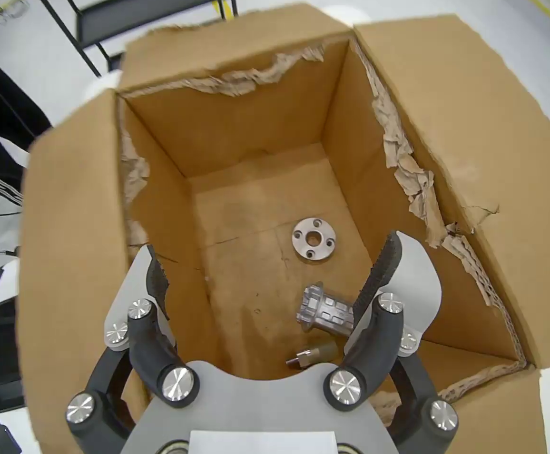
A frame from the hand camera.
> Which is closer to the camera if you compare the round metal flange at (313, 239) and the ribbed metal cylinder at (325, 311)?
the ribbed metal cylinder
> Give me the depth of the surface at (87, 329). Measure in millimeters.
151 mm
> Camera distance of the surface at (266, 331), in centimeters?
28 cm
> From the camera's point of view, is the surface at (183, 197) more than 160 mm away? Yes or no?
yes
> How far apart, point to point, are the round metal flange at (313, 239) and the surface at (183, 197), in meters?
0.18 m
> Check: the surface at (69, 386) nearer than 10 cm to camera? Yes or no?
no
